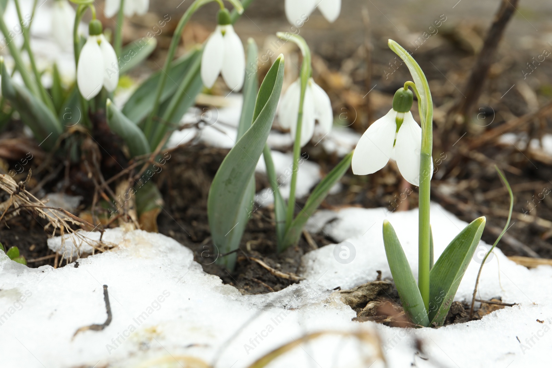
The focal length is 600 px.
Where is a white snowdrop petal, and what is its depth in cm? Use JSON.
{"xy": [409, 149], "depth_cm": 19.1}
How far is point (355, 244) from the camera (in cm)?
26.6
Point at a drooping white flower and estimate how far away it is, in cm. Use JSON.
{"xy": [223, 56], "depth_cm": 24.8}
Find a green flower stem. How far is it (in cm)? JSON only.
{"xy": [423, 165], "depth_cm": 19.0}
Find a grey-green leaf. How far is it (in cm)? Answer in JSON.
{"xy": [242, 169], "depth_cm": 22.5}
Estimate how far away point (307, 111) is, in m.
0.244
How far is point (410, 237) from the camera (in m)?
0.271
